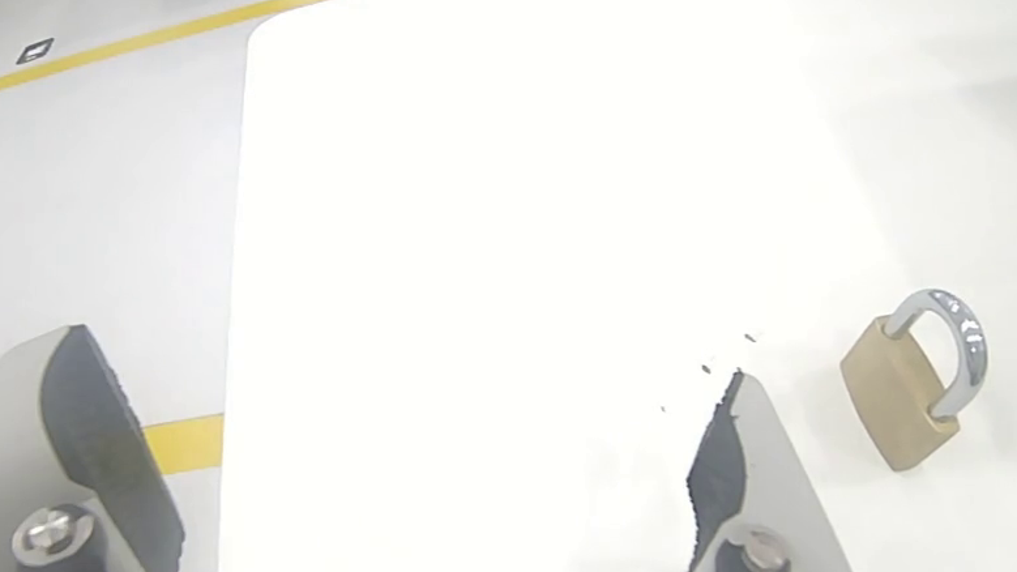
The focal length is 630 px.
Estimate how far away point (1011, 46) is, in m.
0.30
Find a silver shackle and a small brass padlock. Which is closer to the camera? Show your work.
Silver shackle: at (962, 346), depth: about 17.3 cm
Small brass padlock: at (898, 398), depth: about 20.2 cm
Comparison: 17.3 < 20.2
Answer: silver shackle
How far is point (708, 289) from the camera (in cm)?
26.8
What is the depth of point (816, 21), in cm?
34.3
